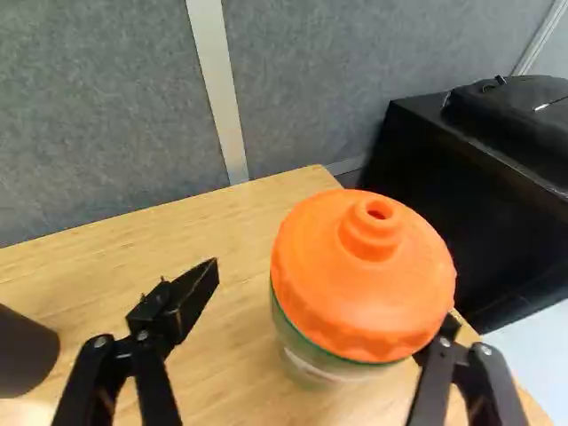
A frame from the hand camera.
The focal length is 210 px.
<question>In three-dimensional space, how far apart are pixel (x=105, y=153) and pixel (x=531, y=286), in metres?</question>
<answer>0.685 metres</answer>
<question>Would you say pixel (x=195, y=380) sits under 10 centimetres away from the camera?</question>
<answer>no</answer>
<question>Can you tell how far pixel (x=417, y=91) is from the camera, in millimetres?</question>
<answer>493 millimetres</answer>
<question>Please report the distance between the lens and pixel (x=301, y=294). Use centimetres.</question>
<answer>7.1 centimetres</answer>
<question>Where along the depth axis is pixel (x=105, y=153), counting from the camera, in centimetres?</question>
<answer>31.3 centimetres</answer>
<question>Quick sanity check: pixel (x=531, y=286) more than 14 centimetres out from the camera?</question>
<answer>yes</answer>
